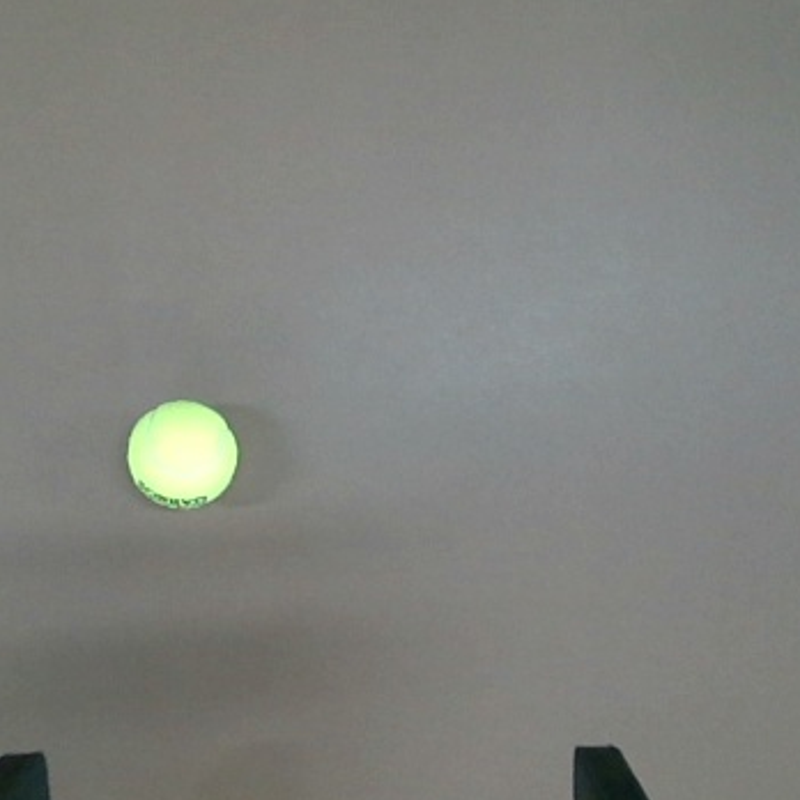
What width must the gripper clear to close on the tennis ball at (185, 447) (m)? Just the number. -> 0.065
